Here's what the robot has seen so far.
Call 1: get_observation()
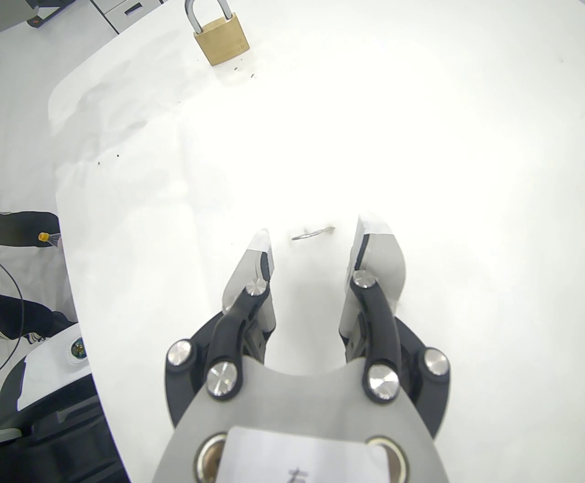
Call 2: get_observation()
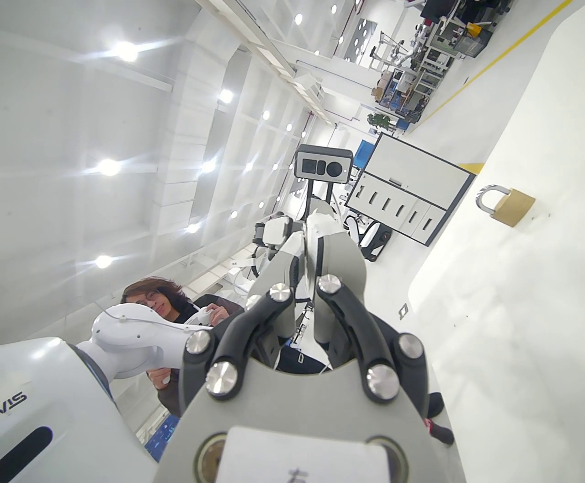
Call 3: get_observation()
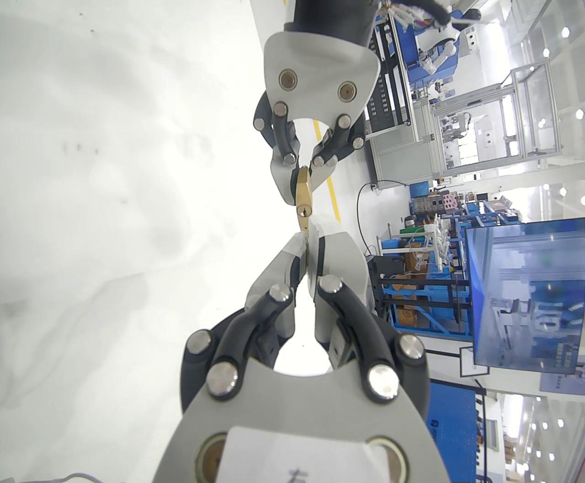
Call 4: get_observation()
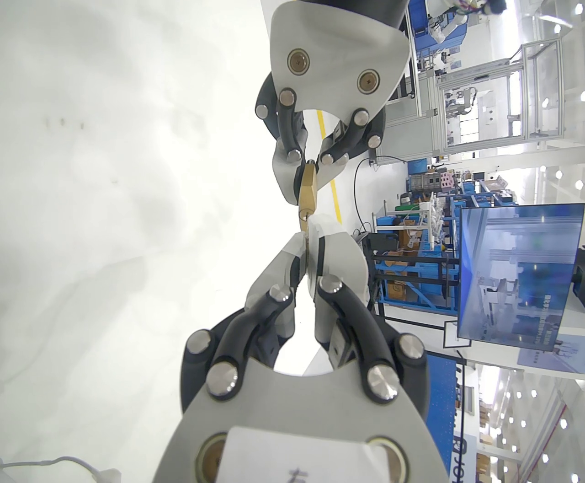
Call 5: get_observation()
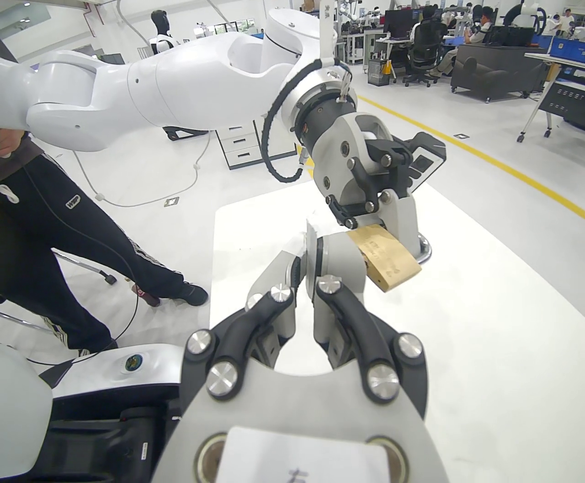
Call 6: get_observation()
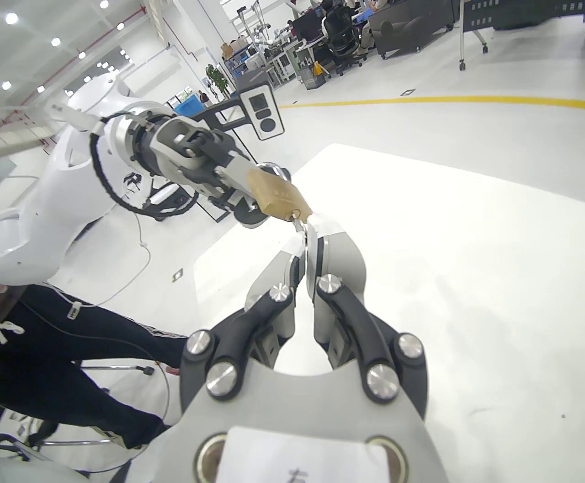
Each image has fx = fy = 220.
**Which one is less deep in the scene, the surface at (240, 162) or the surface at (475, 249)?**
The surface at (240, 162).

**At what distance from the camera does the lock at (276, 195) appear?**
160 millimeters.

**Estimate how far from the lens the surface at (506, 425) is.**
171 millimeters.

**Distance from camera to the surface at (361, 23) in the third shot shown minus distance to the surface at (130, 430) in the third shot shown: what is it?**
-132 millimeters.

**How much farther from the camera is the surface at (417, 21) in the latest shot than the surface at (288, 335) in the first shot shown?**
2545 millimeters.

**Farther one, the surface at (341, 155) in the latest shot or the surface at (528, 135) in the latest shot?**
The surface at (528, 135) in the latest shot.

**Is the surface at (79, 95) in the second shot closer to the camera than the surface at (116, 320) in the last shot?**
No.

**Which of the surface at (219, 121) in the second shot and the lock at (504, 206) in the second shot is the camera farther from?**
The surface at (219, 121) in the second shot.

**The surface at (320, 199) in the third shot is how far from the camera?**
2017 millimeters.

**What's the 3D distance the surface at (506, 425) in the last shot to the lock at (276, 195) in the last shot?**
291 millimeters.

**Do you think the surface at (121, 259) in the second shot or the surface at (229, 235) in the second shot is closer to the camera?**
The surface at (121, 259) in the second shot.

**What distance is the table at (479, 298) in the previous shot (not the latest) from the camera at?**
348 millimeters.

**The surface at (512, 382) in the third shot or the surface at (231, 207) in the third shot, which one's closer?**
The surface at (231, 207) in the third shot.

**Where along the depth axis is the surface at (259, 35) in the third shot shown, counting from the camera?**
1513 millimeters.

